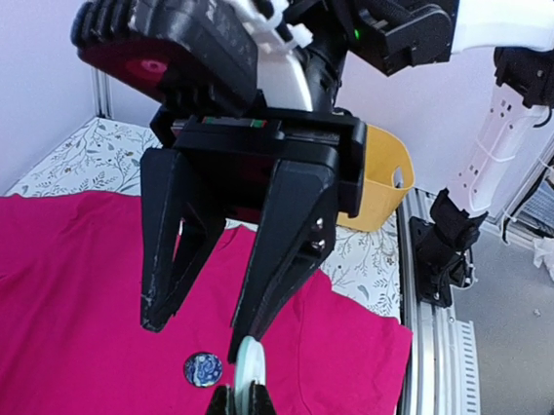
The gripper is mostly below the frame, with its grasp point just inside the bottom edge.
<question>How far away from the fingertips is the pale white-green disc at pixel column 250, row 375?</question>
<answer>~0.9 centimetres</answer>
